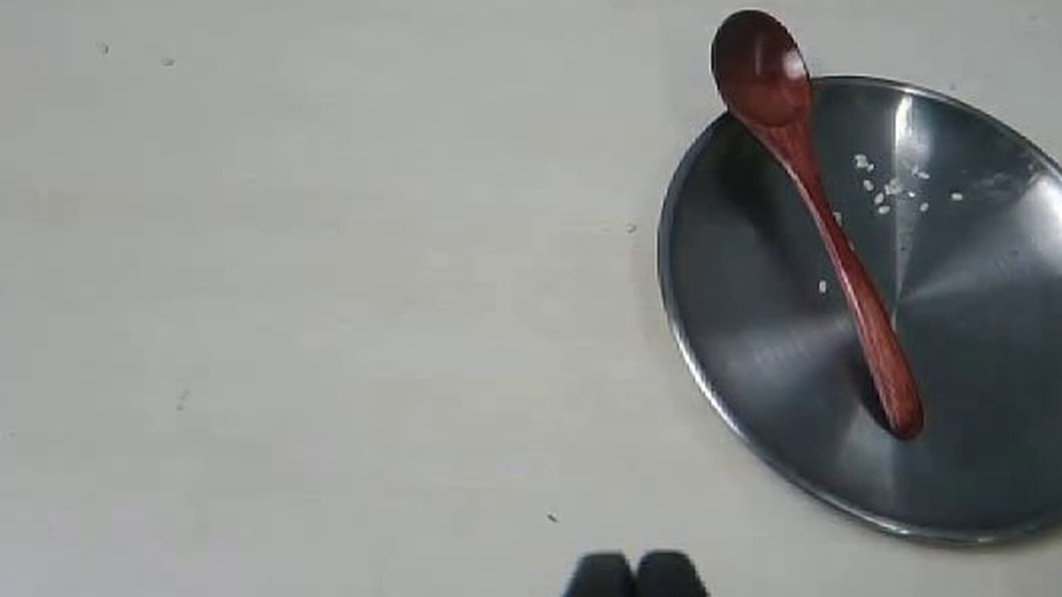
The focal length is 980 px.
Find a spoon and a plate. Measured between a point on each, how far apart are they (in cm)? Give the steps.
Spoon: at (836, 261), depth ≈ 36.8 cm
Plate: at (1026, 373), depth ≈ 38.0 cm
Offset across the image ≈ 8.6 cm
Depth offset = 38.0 - 36.8 = 1.2 cm
Straight-line distance = √(offset across the image² + depth offset²) = √(8.6² + 1.2²) = 8.7 cm
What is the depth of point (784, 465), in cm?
33.7
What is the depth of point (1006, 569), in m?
0.35
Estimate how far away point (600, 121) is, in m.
0.40
